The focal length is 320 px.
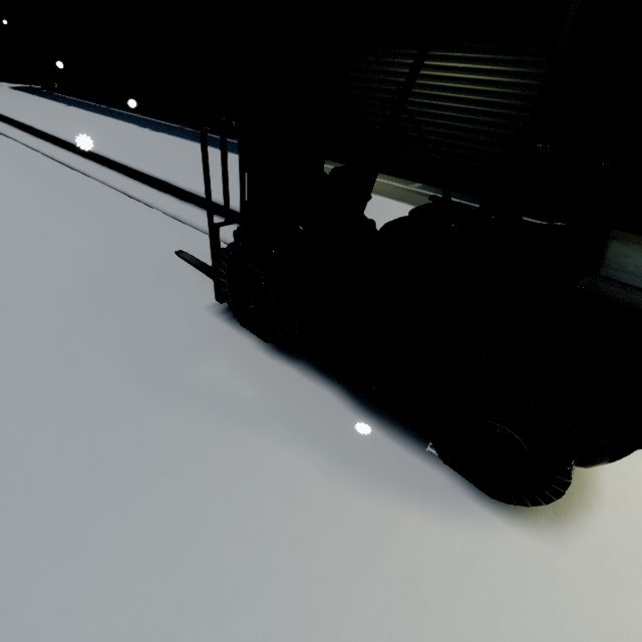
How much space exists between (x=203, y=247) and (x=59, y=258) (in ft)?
4.26

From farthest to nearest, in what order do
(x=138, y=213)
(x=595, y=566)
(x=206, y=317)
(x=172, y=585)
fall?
(x=138, y=213), (x=206, y=317), (x=595, y=566), (x=172, y=585)

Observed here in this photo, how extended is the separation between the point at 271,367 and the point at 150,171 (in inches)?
171

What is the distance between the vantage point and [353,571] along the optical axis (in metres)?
1.30

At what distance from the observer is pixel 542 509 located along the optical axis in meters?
1.59

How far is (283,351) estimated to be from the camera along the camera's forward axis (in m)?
2.33

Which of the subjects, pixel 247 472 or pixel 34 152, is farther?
pixel 34 152

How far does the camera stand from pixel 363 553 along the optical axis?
1.35 meters

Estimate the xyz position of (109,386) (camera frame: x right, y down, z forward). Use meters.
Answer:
(-1.25, 0.39, 1.90)

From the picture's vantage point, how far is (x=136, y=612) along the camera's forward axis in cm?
113

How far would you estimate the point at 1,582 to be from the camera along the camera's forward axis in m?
1.15

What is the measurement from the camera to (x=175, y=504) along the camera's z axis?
56.2 inches

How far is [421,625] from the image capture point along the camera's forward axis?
3.89 feet

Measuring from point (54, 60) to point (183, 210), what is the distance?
1552 cm

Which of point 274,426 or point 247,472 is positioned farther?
point 274,426

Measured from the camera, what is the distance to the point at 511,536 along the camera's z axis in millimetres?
1467

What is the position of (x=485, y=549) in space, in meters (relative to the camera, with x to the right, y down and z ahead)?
(0.72, 1.00, 1.41)

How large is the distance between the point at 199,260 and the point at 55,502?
2.28 m

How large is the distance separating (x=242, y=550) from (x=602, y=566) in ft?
5.14

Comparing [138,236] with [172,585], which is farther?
[138,236]

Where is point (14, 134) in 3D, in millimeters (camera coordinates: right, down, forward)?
(-6586, -3999, 6898)

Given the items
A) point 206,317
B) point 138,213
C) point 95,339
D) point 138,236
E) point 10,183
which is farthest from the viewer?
point 10,183

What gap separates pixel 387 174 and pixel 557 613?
7106mm
